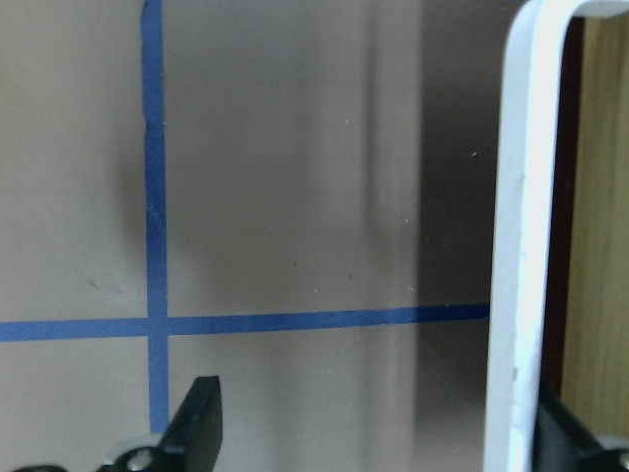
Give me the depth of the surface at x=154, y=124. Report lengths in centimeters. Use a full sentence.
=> The surface at x=154, y=124 lies at roughly 23.9 cm from the camera.
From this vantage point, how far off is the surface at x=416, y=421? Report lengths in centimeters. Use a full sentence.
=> The surface at x=416, y=421 is at a depth of 30.8 cm.
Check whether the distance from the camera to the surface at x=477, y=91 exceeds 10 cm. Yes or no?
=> Yes
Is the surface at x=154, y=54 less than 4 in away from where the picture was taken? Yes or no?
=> No
